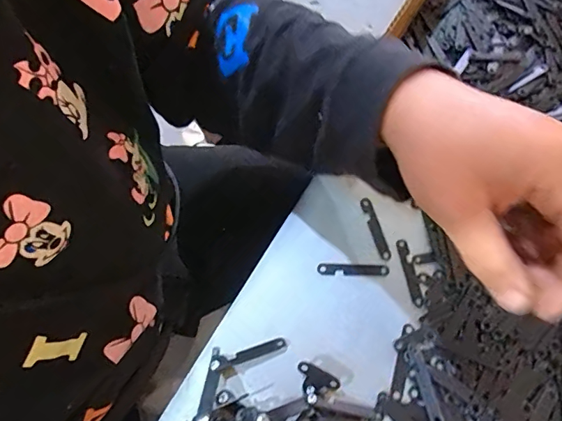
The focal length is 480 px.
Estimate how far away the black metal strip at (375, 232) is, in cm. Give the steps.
Edges: (363, 198), (387, 261)
Actual size ≈ 5.1 cm
Size in the image = √((387 - 363)² + (261 - 198)²) = 67 px
Distance from the camera = focal length × actual size / size in the image = 480 × 5.1 / 67 = 36.5 cm
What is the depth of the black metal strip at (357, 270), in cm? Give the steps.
Edges: (316, 268), (389, 271)
Actual size ≈ 5.3 cm
Size in the image = √((389 - 316)² + (271 - 268)²) = 73 px
Distance from the camera = focal length × actual size / size in the image = 480 × 5.3 / 73 = 34.8 cm
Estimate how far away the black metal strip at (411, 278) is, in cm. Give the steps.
Edges: (401, 239), (420, 308)
Actual size ≈ 5.2 cm
Size in the image = √((420 - 401)² + (308 - 239)²) = 72 px
Distance from the camera = focal length × actual size / size in the image = 480 × 5.2 / 72 = 34.7 cm
